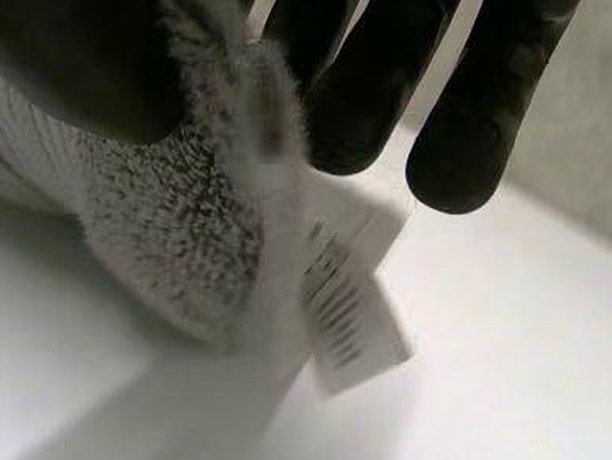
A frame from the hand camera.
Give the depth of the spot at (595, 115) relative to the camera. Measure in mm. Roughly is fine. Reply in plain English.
From the lens, the spot at (595, 115) is about 629 mm away.

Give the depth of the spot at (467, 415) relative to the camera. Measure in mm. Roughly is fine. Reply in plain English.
From the lens, the spot at (467, 415) is about 270 mm away.

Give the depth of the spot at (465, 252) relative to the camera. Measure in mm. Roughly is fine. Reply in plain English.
From the lens, the spot at (465, 252) is about 414 mm away.

